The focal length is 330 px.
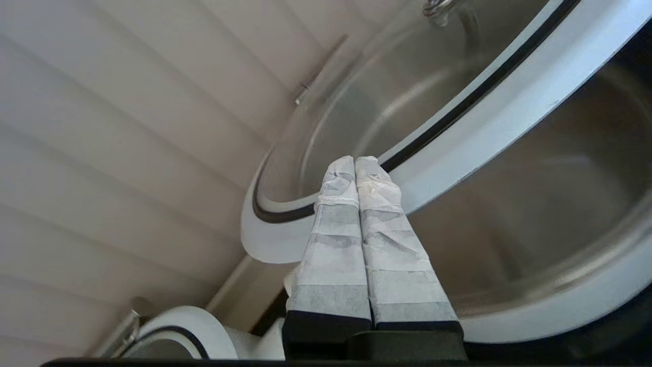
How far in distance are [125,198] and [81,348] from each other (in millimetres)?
223

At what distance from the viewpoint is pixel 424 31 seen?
375mm

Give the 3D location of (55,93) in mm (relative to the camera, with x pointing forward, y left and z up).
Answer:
(327, 269, 93)

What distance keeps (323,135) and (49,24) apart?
0.28 meters

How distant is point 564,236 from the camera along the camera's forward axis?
0.27 meters

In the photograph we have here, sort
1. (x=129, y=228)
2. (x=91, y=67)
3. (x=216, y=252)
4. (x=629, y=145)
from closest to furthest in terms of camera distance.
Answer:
(x=629, y=145) < (x=91, y=67) < (x=129, y=228) < (x=216, y=252)

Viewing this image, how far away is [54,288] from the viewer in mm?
394

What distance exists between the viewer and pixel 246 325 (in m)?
0.46

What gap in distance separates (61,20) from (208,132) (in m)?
0.17

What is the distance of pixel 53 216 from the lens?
14.42 inches

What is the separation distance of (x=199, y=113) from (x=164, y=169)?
0.08 m

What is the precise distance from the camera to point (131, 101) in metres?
0.36

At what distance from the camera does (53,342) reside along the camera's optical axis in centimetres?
41.6

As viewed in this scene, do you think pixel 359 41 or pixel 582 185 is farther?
pixel 359 41

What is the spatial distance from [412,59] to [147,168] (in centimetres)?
34.5

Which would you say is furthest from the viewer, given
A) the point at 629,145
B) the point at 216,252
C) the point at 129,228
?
the point at 216,252

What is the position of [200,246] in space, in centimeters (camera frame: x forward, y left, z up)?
(47.3, 18.0, -8.6)

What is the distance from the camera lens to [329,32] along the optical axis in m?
0.45

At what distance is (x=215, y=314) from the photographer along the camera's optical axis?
501mm

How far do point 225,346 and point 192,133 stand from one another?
25.0 cm

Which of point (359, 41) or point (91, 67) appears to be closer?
point (91, 67)

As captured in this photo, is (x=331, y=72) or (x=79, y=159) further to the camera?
(x=331, y=72)

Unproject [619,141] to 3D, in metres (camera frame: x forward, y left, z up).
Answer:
(0.264, -0.235, 0.036)
